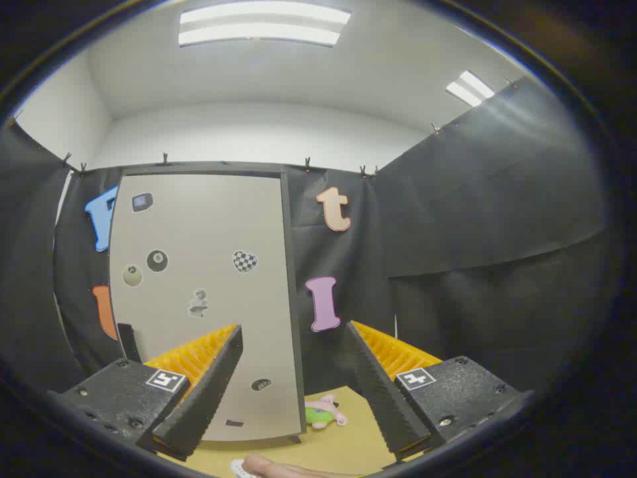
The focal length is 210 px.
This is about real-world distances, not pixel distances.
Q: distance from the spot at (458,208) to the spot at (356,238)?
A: Approx. 0.606 m
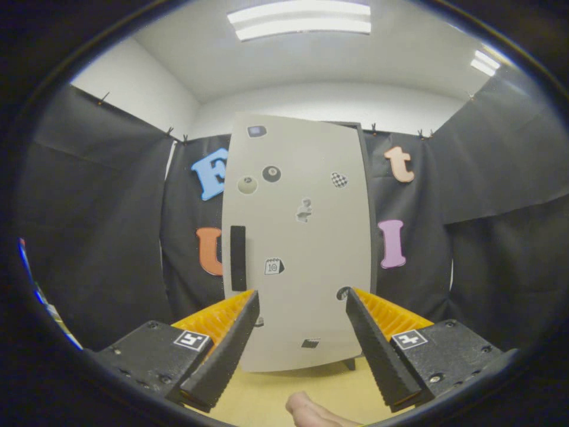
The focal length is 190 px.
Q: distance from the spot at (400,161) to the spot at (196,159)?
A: Approx. 1.342 m
